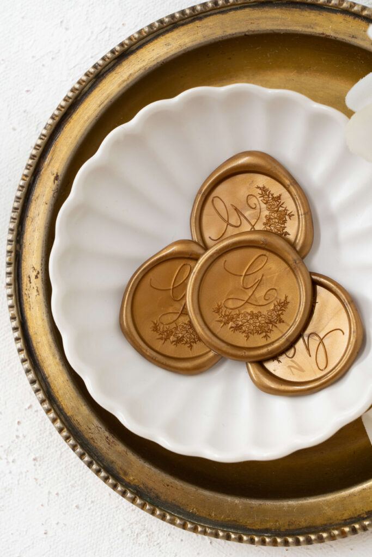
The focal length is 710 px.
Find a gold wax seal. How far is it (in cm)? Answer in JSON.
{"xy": [165, 311], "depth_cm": 18.0}
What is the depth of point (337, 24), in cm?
17.5
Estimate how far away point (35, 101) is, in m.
0.200
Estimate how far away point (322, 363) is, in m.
0.173
